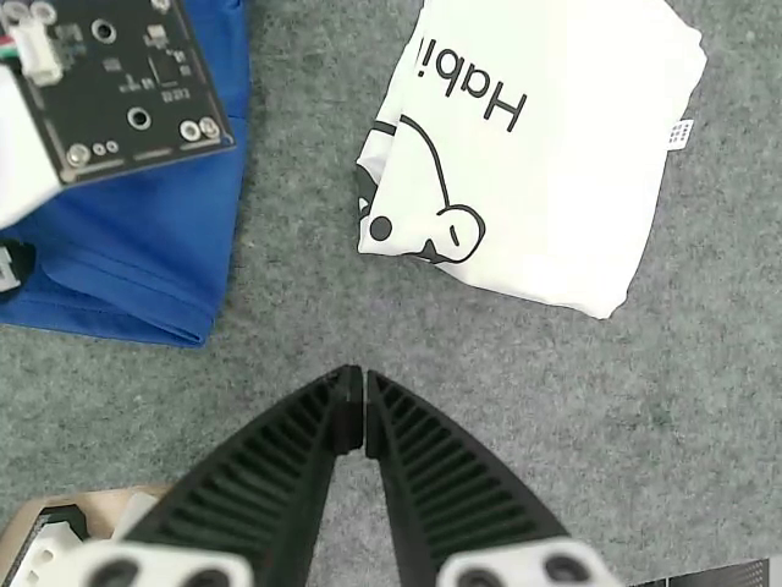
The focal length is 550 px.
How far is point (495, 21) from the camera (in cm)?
25.2
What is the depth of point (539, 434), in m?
0.306
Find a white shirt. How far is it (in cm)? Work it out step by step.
Location: (537, 158)
Endpoints: (388, 89), (662, 171)
Span in the image = √((662 − 388)² + (171 − 89)²) = 286 px
Actual span ≈ 14.0 cm
Distance from the camera = focal length × actual span / span in the image = 550 × 14.0 / 286 = 26.9 cm
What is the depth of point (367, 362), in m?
0.277
